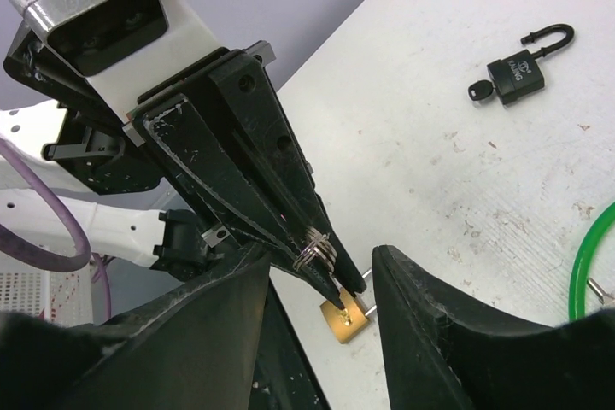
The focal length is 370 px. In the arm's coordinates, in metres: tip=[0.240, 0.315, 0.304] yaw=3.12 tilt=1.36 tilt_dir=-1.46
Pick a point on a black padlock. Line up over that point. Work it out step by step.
Black padlock: pixel (516, 76)
Spot straight below the gripper: (481, 329)
Gap right in the picture ≈ 0.093 m
Gap up in the picture ≈ 0.270 m
Picture right, in the arm's axes = (cos(yaw), sin(yaw)) = (cos(3.12), sin(3.12)) = (-1.000, 0.022)
Picture up, in the arm's axes = (-sin(yaw), cos(yaw)) = (-0.022, -1.000)
Move = gap right × picture right + gap up × picture up = 0.093 × (-1.000, 0.022) + 0.270 × (-0.022, -1.000) = (-0.099, -0.268) m
New position = tip + move = (0.240, 0.315) + (-0.099, -0.268) = (0.141, 0.047) m
Distance to move = √((-0.099)² + (-0.268)²) = 0.286 m
Lined up already (within 0.02 m)? 0.286 ≥ 0.02, so no
